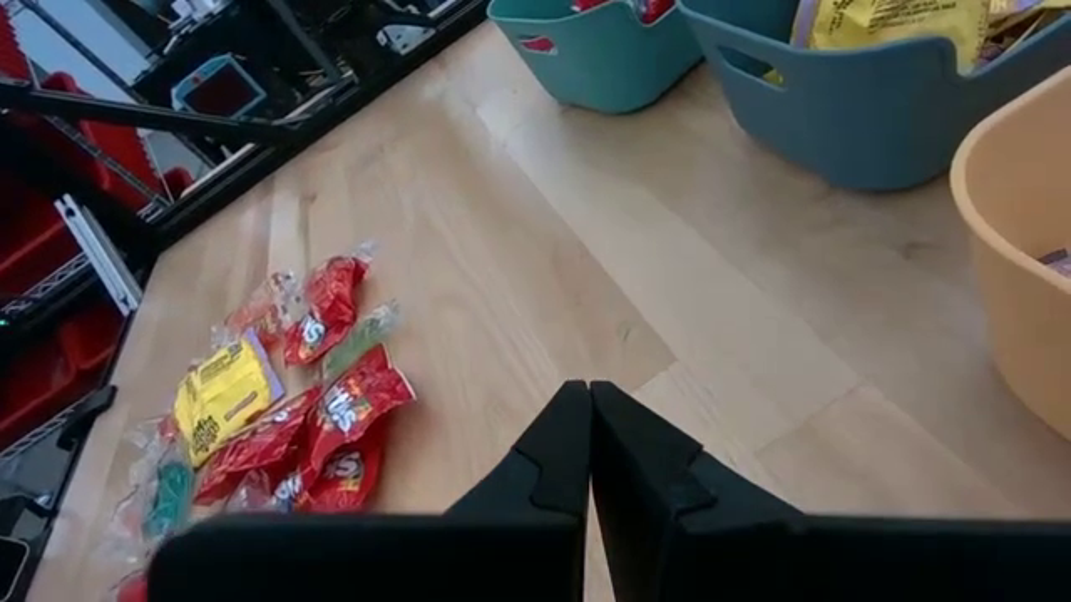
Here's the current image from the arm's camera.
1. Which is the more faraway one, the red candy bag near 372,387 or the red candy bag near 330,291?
The red candy bag near 330,291
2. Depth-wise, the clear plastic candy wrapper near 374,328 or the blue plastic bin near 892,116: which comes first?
The blue plastic bin
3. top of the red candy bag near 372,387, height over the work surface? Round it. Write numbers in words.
Two centimetres
